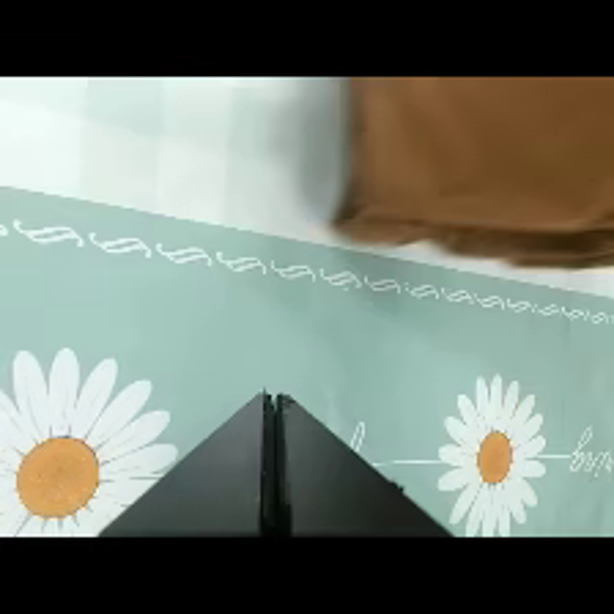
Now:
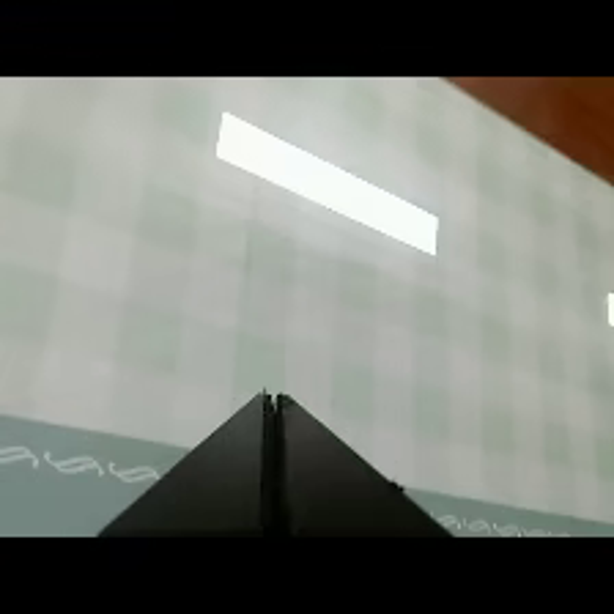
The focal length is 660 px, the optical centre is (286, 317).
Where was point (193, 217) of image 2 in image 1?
out of view
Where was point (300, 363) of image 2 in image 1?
[301, 130]
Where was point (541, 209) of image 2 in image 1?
out of view
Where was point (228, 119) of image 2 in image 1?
out of view
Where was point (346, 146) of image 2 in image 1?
out of view
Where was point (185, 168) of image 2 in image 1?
out of view
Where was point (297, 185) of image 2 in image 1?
out of view
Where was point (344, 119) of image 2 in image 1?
out of view
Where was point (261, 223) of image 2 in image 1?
out of view
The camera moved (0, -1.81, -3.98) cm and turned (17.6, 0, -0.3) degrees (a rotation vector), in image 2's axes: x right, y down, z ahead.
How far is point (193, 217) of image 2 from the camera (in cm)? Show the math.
Match in image 1: out of view, so can't triangulate
Depth by eye ≈ 43.1 cm
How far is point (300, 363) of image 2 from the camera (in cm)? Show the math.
Match in image 1: (301, 130)
Lens distortion: small
Without the rotation = (301, 130) rotated by (-17.6, 0, 0.3) degrees = (301, 338)
Shift in y = 338 - 363 = -25 px
Pixels from centre = 338 - 317 = 21 px
Depth = (focal length * move down - pixels from centre * move ahead) / shift = (660 * (-1.81) - 21 * (-3.98)) / (-25) = (-1194.6 - (-83.58)) / (-25) = -1111.02 / (-25) = 44.4 cm
